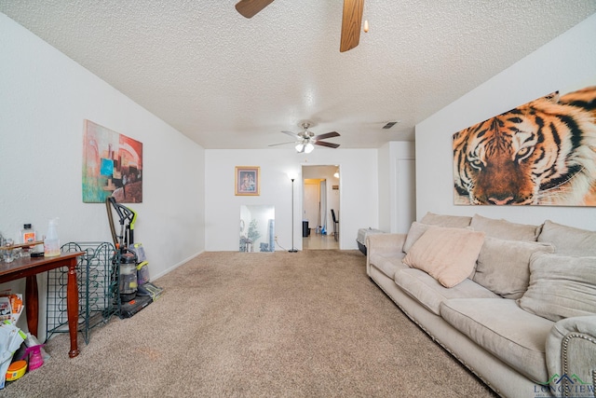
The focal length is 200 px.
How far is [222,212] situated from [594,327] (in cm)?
512

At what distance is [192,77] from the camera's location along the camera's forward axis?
6.86ft

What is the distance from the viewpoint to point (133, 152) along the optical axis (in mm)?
2588

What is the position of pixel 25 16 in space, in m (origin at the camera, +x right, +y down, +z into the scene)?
(-1.90, -1.27, 1.42)

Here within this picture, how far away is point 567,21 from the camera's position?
1.46m

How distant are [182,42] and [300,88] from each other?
1170 mm

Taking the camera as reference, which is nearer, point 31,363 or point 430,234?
point 31,363

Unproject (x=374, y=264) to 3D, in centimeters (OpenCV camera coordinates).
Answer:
(100, 85, 263)

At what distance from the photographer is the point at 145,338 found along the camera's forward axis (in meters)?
1.67

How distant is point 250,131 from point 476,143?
3.28 meters

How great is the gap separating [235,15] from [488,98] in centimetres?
257

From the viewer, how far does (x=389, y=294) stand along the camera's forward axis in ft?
7.35

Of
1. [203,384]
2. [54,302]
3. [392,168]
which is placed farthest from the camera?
[392,168]

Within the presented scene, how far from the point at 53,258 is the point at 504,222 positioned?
139 inches

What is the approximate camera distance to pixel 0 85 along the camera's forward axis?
4.59ft

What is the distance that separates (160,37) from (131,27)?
0.18 meters

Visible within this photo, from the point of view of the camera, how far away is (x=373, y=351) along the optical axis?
4.91ft

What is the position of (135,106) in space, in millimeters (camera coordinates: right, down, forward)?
(-2118, -1202, 2646)

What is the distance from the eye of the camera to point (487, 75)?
81.4 inches

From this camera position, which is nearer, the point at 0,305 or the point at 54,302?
the point at 0,305

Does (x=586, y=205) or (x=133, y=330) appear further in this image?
(x=133, y=330)

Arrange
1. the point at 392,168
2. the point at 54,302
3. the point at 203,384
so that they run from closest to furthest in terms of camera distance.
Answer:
the point at 203,384 → the point at 54,302 → the point at 392,168

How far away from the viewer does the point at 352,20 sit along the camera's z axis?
117cm
